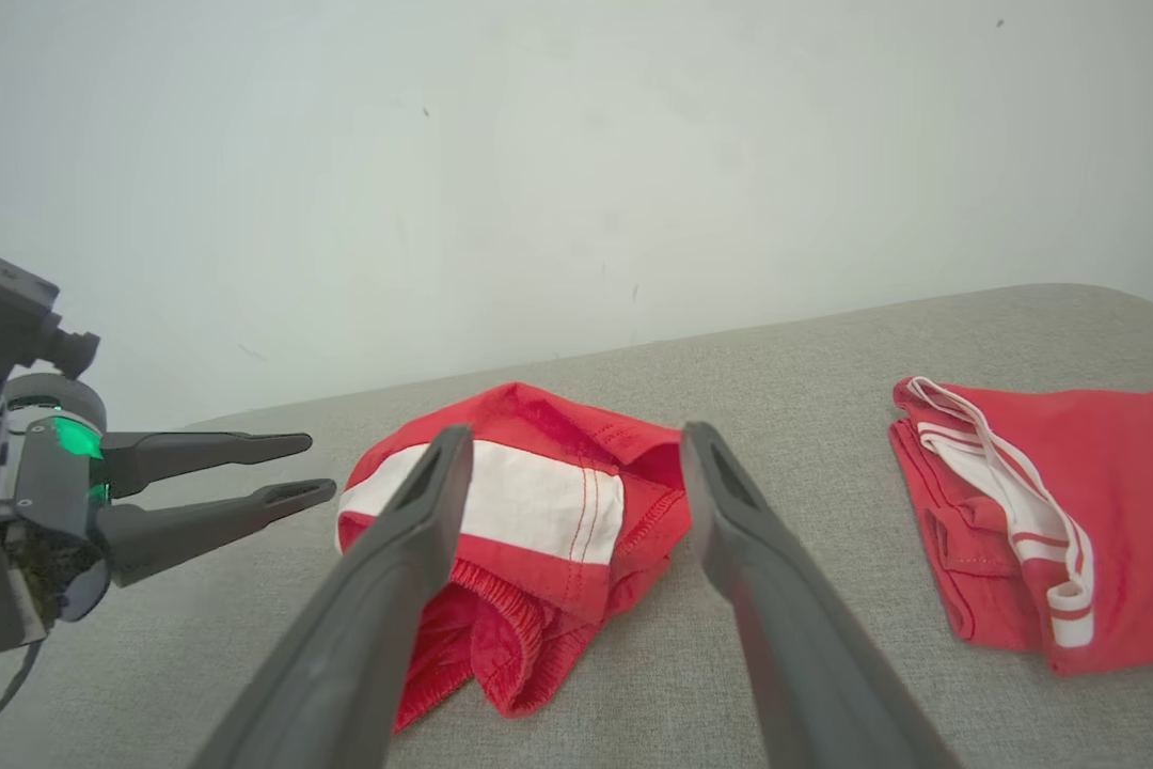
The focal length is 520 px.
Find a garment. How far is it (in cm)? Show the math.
Pixel: (521, 503)
Opposite edges: (477, 395), (567, 675)
Size in the image = √((567 - 477)² + (675 - 395)²) = 294 px
Actual size ≈ 12.4 cm
Distance = focal length × actual size / size in the image = 520 × 12.4 / 294 = 21.9 cm
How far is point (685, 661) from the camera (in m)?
0.220
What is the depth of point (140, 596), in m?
0.328
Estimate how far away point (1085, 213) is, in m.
0.512
